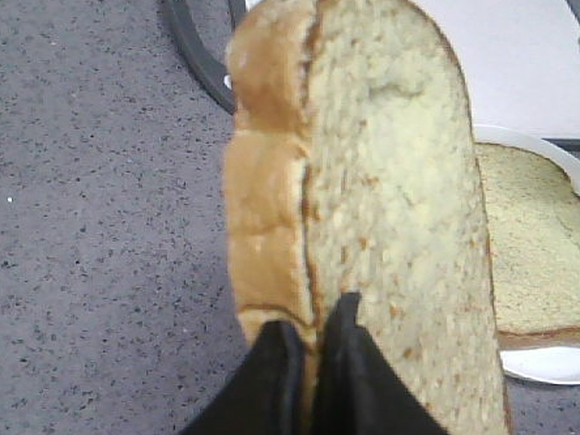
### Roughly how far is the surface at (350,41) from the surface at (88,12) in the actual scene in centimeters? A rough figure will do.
It comes to 35 cm.

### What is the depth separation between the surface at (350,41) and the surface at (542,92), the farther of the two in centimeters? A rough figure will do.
It's 36 cm farther away.

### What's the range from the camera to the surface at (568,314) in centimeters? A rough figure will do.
The depth is 36 cm.

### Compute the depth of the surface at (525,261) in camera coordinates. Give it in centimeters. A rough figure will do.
I'd say 37 cm.

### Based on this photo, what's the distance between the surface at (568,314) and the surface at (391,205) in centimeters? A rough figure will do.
The distance is about 26 cm.

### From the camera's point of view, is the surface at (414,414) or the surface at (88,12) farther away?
The surface at (88,12) sits farther back.

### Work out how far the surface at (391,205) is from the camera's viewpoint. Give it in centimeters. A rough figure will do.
It's roughly 15 cm from the lens.

